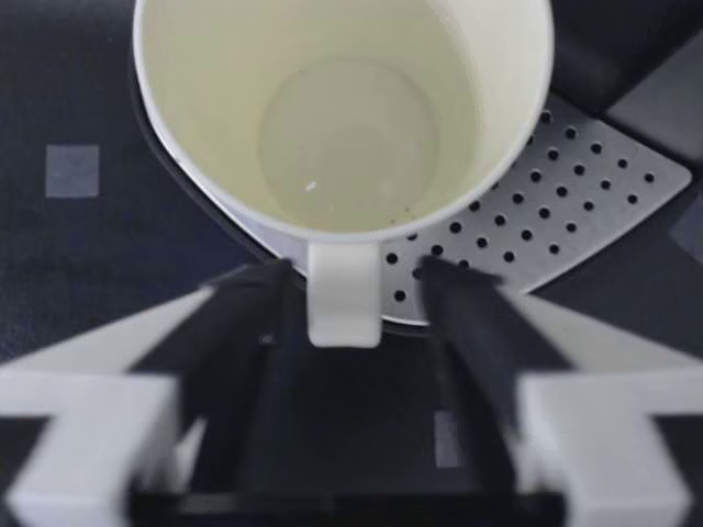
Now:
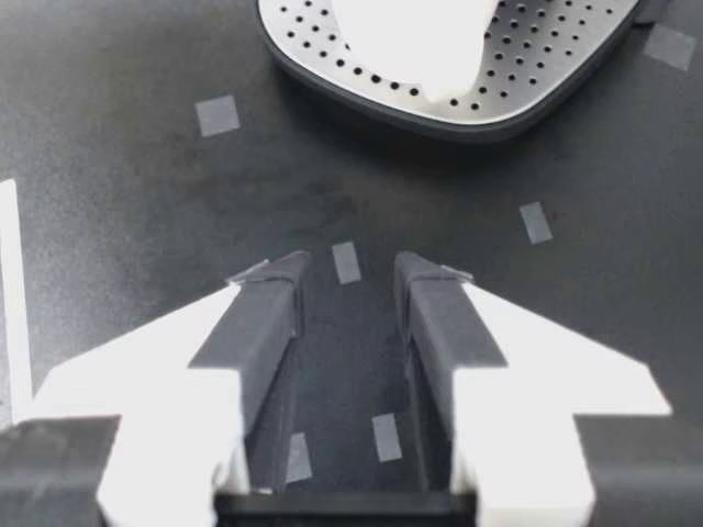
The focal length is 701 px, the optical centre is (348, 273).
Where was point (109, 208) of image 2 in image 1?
out of view
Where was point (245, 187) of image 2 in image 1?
[84, 288]
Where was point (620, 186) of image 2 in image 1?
hidden
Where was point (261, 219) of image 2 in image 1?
hidden
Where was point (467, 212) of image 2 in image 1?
[365, 400]
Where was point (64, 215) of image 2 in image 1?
out of view
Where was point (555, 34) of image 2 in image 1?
[546, 210]
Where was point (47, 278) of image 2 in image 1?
out of view
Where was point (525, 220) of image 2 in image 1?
[436, 430]
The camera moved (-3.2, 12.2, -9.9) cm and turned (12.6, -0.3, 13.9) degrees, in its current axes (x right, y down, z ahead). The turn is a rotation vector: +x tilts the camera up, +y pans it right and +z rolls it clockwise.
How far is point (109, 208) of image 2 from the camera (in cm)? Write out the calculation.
Match in image 1: out of view, so can't triangulate
Estimated depth ~ 33.6 cm
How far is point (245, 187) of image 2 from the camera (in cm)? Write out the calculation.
Match in image 1: (84, 288)
Lens distortion: small
Corrected for the turn = (84, 288) rotated by (-12.6, 0.3, -13.9) degrees = (109, 510)
Parallax in y = 510 - 187 = 323 px
Pixels from centre = 510 - 273 = 237 px
Depth = (focal length * move down - pixels from centre * move ahead) / parallax = (701 * 12.2 - 237 * (-9.9)) / 323 = (8552.2 - (-2346.3)) / 323 = 10898.5 / 323 = 33.7 cm
